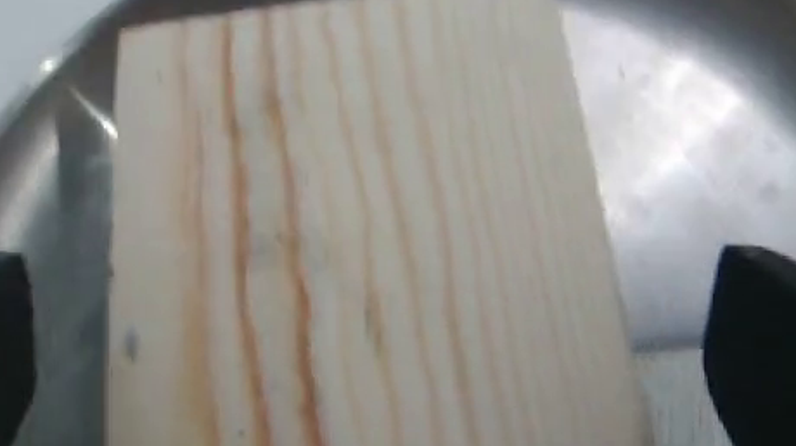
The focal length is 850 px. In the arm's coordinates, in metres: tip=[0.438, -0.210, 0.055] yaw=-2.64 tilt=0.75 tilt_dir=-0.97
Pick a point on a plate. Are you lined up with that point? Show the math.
Plate: at (750, 120)
Spot straight below the gripper: (381, 355)
Offset right in the image ≈ 0.088 m
Offset up in the image ≈ 0.066 m
Image right, in the arm's axes = (cos(yaw), sin(yaw)) = (cos(-2.64), sin(-2.64)) = (-0.877, -0.481)
Image up, in the arm's axes = (-sin(yaw), cos(yaw)) = (0.481, -0.877)
Move = offset right · image right + offset up · image up = 0.088 · (-0.877, -0.481) + 0.066 · (0.481, -0.877) = (-0.045, -0.100) m
Target = tip + move = (0.438, -0.210) + (-0.045, -0.100) = (0.393, -0.310) m
Length of the move = √((-0.045)² + (-0.100)²) = 0.110 m
Lined up (within 0.02 m)? 0.110 ≥ 0.02, so no
